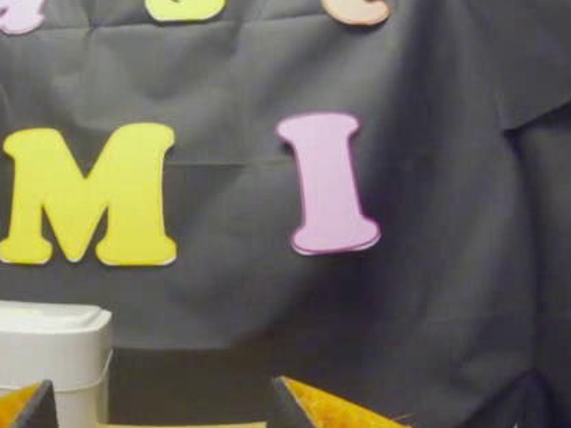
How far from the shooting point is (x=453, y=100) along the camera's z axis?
2.817 ft

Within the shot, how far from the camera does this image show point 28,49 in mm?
809

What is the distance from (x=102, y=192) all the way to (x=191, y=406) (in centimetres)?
49.7

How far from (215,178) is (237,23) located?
1.384 ft

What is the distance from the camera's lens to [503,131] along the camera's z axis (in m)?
0.841

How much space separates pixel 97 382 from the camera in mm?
270

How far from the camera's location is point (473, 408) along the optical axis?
770 mm

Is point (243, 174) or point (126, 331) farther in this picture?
point (243, 174)

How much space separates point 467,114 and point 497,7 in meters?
0.289

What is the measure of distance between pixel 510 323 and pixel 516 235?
0.197 metres

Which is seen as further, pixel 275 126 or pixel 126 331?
pixel 275 126

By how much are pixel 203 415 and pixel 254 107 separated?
69.1 cm

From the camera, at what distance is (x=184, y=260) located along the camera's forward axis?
0.778 metres

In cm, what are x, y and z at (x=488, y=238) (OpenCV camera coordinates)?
(41.6, 5.8, 81.6)

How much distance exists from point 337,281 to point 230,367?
10.32 inches

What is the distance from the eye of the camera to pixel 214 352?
745mm

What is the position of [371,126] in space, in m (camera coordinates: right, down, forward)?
(0.177, -0.191, 0.840)

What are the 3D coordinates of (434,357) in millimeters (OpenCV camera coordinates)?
(313, 317, 794)

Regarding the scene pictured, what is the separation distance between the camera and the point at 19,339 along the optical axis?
0.228 metres

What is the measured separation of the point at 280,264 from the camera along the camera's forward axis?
30.89 inches
